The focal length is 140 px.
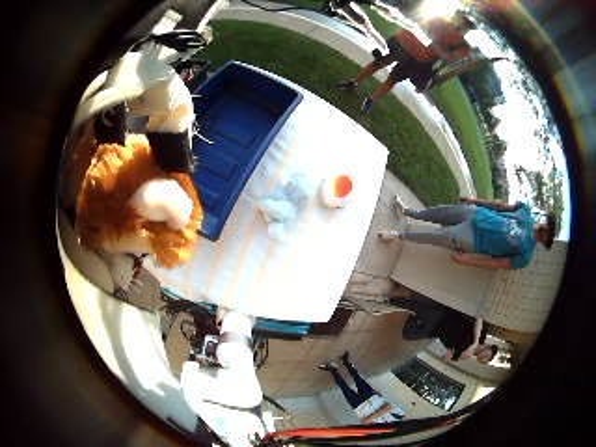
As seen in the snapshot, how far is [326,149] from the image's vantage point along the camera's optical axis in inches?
16.29

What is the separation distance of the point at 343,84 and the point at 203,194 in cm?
184.3

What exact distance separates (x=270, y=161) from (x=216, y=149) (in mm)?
146

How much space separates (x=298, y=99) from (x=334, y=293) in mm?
578

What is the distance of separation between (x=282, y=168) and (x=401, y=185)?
5.885ft

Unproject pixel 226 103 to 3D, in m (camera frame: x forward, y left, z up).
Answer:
(0.298, 0.239, 0.291)

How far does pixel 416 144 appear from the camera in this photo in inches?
69.38

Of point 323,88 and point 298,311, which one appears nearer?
point 298,311

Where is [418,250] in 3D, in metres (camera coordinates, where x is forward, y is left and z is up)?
(1.377, -1.291, -0.530)

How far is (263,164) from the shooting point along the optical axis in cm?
34.8

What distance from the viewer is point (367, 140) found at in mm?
475

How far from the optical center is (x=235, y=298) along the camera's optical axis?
0.316 metres

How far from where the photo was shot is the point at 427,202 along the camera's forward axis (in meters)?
1.841

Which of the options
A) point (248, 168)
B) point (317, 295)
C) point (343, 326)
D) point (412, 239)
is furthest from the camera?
point (412, 239)

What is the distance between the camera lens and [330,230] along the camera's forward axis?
0.417 metres

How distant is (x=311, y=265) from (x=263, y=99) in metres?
0.512

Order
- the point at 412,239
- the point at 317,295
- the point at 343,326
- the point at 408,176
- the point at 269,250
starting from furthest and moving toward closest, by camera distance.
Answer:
1. the point at 408,176
2. the point at 412,239
3. the point at 343,326
4. the point at 317,295
5. the point at 269,250

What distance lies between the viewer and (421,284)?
1127 mm

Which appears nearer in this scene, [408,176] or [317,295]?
[317,295]

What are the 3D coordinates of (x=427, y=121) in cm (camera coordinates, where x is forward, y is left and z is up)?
(179.1, -211.5, 152.9)

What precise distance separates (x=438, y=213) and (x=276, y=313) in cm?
151.0

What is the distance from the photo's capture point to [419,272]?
3.998 feet

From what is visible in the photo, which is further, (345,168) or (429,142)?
(429,142)
